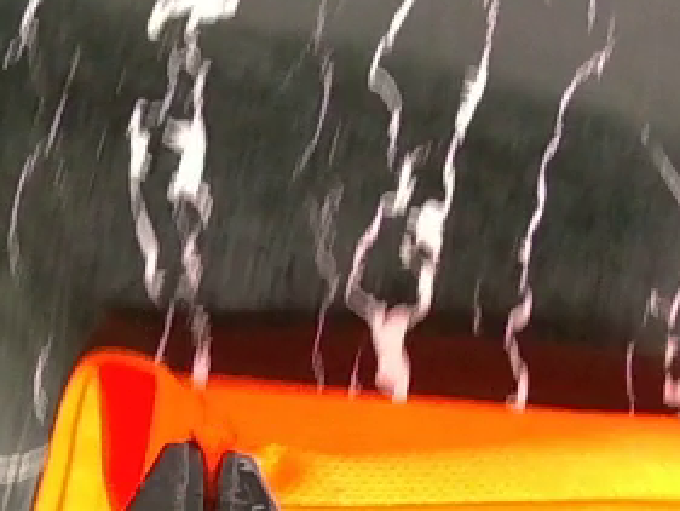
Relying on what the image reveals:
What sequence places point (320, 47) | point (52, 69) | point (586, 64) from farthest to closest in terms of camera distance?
point (586, 64) > point (320, 47) > point (52, 69)

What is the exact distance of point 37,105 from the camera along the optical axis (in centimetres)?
22.1

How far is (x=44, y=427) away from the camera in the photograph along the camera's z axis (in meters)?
0.224

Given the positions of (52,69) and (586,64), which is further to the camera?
(586,64)

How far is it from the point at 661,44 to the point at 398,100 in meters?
0.078

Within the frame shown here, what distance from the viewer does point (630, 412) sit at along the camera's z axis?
0.909 ft

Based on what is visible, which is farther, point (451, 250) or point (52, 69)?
point (451, 250)

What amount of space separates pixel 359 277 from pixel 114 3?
0.297 ft

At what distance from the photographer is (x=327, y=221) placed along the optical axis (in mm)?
245

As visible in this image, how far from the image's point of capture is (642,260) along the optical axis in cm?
27.5

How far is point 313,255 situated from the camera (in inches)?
9.62

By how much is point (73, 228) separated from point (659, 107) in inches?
6.38

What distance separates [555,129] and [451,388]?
0.244 feet

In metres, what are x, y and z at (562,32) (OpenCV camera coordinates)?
(0.058, -0.058, 0.264)

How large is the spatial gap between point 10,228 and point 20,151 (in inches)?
0.73

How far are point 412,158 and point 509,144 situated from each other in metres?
0.028

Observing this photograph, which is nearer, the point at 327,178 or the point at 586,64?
the point at 327,178

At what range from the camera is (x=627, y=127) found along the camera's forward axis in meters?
0.272

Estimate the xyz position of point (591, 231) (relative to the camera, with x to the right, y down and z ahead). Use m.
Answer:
(0.068, -0.006, 0.270)

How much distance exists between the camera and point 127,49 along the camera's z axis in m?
0.228

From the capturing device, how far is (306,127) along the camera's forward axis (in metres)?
0.243

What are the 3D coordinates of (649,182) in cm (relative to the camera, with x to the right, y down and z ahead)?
(8.4, -1.9, 27.5)

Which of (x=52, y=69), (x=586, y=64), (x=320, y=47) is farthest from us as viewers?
(x=586, y=64)
